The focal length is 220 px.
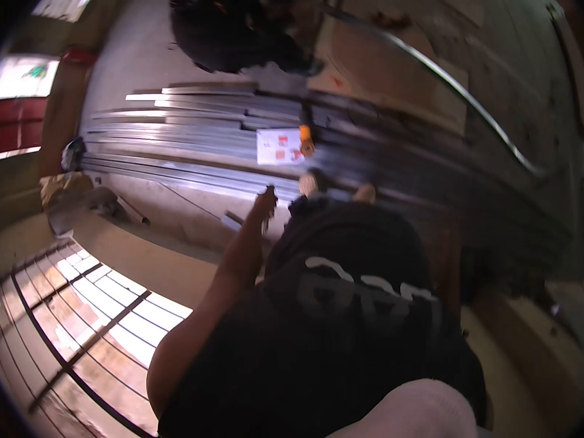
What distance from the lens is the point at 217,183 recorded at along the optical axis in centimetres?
140.1

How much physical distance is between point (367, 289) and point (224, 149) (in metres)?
1.33

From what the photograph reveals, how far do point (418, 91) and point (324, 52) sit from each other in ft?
2.03

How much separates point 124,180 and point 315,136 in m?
1.50

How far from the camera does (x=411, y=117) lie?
3.697 feet

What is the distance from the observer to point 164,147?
1.34 meters

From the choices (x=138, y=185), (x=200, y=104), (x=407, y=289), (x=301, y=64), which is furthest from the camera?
(x=138, y=185)

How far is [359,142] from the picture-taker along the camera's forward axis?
4.045ft

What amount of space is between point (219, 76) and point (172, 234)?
1154 mm

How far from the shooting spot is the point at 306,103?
123.1 centimetres

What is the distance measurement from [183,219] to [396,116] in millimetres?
1579

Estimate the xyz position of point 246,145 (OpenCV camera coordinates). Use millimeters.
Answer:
(-288, -451, 1315)

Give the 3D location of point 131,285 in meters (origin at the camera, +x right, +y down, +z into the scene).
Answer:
(-0.873, 0.356, 0.940)

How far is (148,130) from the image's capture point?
1.34 m

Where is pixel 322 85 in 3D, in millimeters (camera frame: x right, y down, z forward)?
(177, -818, 1186)

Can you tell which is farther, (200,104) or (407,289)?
(200,104)

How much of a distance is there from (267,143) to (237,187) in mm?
339

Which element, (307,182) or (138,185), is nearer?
(307,182)

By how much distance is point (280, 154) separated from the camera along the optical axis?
4.251 feet

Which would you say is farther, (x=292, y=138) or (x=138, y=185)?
(x=138, y=185)

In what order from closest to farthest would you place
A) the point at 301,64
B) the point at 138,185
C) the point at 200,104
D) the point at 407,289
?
the point at 407,289, the point at 301,64, the point at 200,104, the point at 138,185

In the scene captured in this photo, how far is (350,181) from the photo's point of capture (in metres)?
1.28

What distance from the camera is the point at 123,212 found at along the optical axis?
1.47 m
